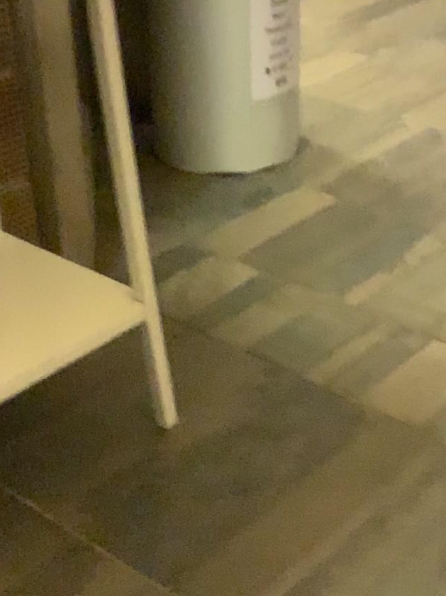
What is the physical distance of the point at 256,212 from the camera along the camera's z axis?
3012mm

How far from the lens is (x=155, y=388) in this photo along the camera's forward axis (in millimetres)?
2207

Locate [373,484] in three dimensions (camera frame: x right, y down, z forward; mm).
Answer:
(269, 331, 2031)

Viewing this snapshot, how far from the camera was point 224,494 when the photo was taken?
2026 millimetres

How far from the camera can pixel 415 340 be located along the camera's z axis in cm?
243

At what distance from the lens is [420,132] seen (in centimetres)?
345

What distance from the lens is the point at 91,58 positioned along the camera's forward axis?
85.8 inches

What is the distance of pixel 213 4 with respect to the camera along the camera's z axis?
298 cm

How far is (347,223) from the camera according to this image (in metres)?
2.93

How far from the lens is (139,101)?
353 centimetres
